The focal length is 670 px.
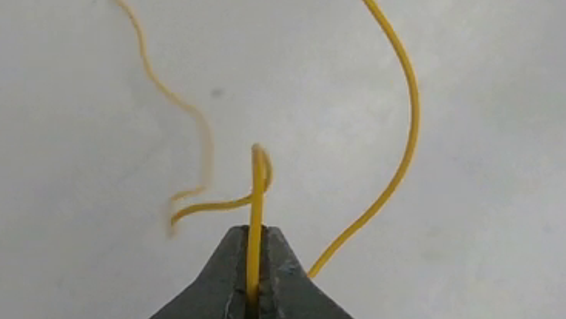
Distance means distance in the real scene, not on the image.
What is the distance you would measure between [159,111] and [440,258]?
6.30 inches

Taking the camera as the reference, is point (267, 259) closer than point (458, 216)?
Yes

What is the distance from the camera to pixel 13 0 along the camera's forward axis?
1.081 ft

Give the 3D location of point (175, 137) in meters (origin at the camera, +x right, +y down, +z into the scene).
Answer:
(-0.054, -0.011, 0.334)

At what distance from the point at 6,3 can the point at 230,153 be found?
0.134 metres

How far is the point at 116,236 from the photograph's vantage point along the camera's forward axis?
1.094 ft

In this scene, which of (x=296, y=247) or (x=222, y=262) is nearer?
(x=222, y=262)

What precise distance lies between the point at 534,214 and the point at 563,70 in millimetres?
76

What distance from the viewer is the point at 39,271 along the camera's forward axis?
0.331 metres

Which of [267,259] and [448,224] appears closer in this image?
[267,259]

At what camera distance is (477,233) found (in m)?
0.343

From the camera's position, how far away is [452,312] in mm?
343

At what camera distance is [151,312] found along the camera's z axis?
33.4 centimetres

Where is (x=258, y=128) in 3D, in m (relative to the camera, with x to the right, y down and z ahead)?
(-0.013, -0.015, 0.337)

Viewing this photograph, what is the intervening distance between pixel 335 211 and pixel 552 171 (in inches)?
4.47

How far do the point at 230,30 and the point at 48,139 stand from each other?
0.106m

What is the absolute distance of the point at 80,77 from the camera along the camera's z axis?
1.088 ft

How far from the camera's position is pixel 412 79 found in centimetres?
34.0

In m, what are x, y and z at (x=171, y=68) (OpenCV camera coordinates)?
(-0.056, -0.045, 0.334)

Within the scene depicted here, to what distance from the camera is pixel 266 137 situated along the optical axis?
337 millimetres

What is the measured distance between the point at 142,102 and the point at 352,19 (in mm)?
113
